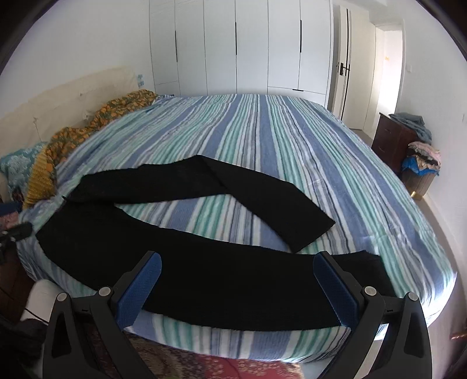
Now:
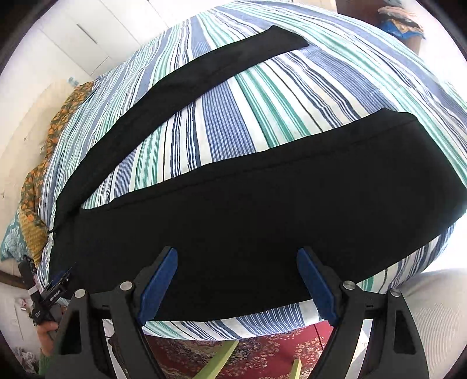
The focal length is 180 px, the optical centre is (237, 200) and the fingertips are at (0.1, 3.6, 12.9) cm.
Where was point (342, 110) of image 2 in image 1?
[342, 244]
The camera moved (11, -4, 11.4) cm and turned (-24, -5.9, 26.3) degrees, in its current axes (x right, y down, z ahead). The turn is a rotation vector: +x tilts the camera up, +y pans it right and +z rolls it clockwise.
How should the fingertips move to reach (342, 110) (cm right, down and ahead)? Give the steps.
In image 1: (342, 244)
Lens distortion: too large to triangulate
Estimated depth ≈ 16.0 cm
Right of the camera ≈ 12.0 cm
Down from the camera ≈ -10.3 cm
From the fingertips = (right, down, depth) - fingertips = (12.0, -10.3, 16.0) - (0.1, 3.6, 12.9) = (11.9, -13.9, 3.1) cm
Between the fingers? no
